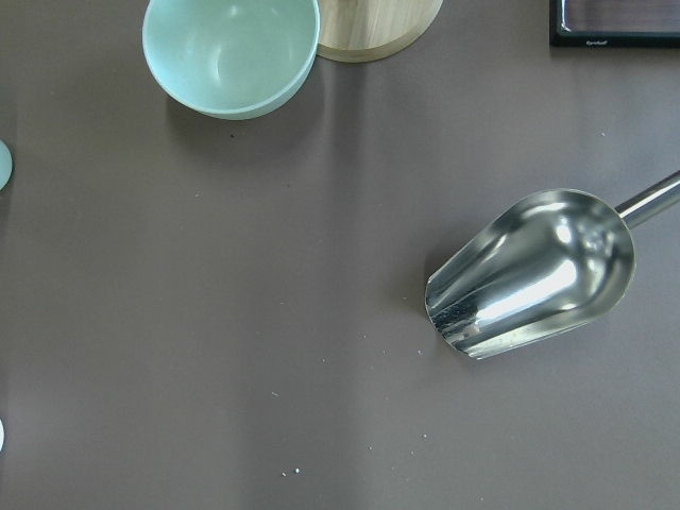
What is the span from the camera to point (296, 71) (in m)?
0.39

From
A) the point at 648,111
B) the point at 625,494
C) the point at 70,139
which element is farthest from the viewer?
the point at 70,139

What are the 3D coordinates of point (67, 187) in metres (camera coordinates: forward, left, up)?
(0.421, 0.235, 0.057)

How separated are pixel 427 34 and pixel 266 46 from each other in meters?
0.14

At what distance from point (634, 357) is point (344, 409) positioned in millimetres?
222

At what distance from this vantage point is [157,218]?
0.41m

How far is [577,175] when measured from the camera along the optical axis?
387mm

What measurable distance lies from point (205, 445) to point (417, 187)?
10.44 inches

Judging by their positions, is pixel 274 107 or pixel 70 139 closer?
pixel 274 107

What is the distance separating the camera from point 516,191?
390 mm

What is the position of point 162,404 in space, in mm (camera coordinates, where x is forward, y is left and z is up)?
(394, 144, -121)

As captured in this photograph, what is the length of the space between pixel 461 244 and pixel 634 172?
0.479 ft

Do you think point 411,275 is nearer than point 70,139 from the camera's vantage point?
Yes

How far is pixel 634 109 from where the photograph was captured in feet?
1.27

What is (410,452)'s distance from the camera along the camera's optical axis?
374 millimetres

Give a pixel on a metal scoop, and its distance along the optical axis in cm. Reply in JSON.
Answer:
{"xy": [532, 274], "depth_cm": 35.9}

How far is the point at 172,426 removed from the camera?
0.39 metres

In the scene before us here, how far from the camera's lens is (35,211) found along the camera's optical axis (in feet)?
1.38
